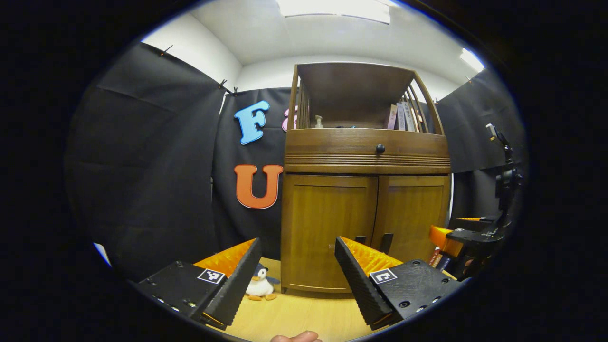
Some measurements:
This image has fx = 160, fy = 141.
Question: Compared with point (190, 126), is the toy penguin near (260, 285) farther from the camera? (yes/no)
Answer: no

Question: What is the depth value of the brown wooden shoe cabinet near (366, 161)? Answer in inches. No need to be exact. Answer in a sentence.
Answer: By my estimate, the brown wooden shoe cabinet near (366, 161) is 15 inches from the camera.

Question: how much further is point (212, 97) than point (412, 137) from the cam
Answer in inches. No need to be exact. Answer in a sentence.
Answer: The front-to-back separation from point (412, 137) back to point (212, 97) is 15 inches.

